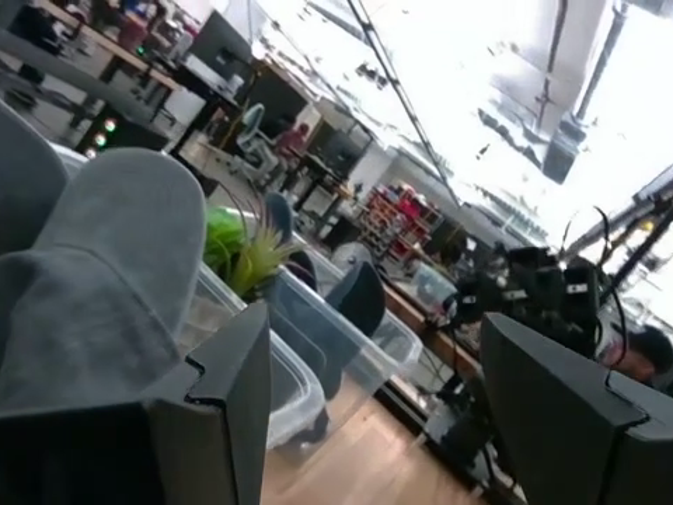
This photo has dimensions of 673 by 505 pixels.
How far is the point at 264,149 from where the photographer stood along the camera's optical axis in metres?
4.33

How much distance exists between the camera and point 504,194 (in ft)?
15.63

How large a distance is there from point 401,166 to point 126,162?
486.5 centimetres

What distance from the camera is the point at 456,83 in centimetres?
470.0

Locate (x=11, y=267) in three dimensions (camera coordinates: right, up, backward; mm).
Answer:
(-136, -6, -199)

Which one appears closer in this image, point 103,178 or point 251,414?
point 251,414

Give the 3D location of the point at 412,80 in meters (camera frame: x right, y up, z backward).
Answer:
(0.814, 1.819, -4.767)

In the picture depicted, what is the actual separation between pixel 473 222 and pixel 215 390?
504.1 cm

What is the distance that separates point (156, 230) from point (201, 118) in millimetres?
3968

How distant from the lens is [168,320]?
0.21 metres

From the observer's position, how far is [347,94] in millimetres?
4914

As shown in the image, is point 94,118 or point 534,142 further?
point 534,142

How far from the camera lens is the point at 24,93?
121.08 inches

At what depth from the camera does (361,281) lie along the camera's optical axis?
0.51 meters

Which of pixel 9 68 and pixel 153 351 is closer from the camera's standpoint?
pixel 153 351

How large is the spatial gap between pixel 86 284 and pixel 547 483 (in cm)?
19.0

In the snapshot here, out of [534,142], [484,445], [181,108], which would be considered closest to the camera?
[484,445]

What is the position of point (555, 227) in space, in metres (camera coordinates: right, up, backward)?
(2.326, 0.261, -4.653)

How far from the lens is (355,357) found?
1.360 feet

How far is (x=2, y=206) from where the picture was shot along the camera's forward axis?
0.27 meters

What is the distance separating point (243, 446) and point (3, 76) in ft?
12.19

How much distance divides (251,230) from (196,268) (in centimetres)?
16.1

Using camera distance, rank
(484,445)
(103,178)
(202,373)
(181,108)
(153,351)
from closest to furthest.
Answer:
(202,373), (153,351), (103,178), (484,445), (181,108)
